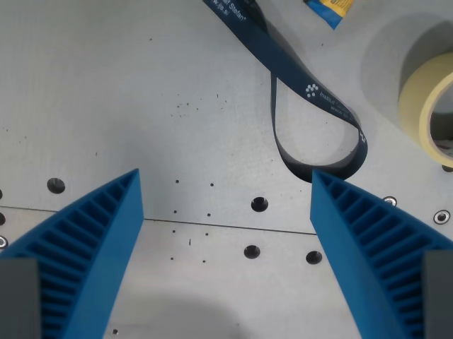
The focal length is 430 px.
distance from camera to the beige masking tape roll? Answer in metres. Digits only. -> 0.372
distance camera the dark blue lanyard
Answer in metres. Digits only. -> 0.363
